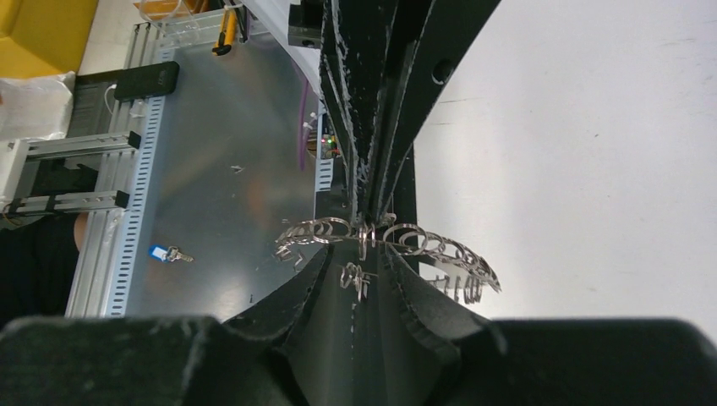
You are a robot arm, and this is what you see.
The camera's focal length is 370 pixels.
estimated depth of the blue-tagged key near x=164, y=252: 64 centimetres
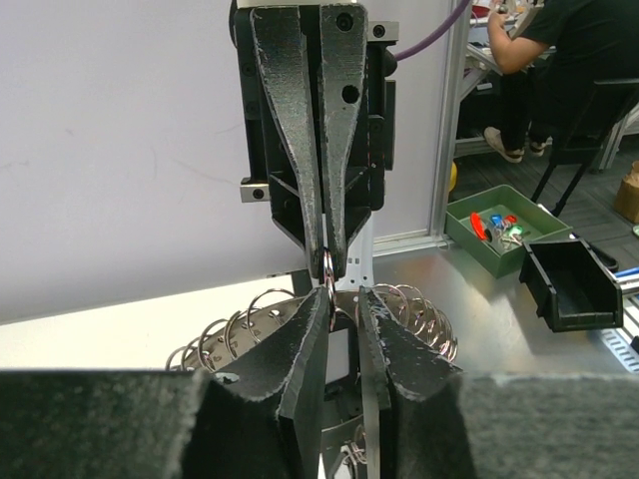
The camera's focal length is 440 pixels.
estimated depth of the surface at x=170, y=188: 80 centimetres
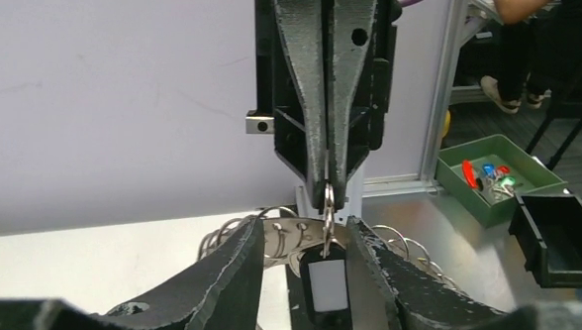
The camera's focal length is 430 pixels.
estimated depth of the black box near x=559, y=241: 77 centimetres
